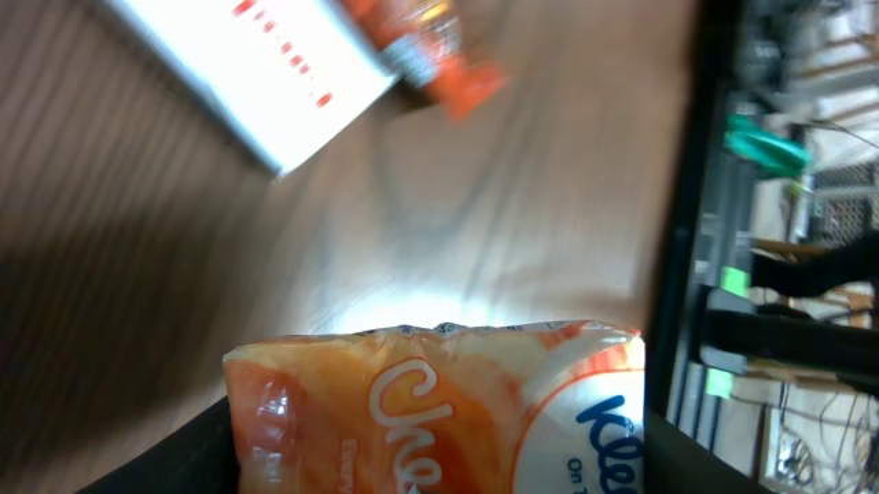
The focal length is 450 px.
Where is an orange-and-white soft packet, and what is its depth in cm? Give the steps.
Pixel: (449, 409)
Endpoints: (231, 407), (642, 407)
Size in pixels = 642 - 231 = 411 px
Physical size: about 6.8 cm
Distance = focal length * physical size / size in pixels = 450 * 6.8 / 411 = 7.4 cm
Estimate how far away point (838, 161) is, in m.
1.971
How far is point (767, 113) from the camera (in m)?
0.294
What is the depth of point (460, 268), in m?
0.198
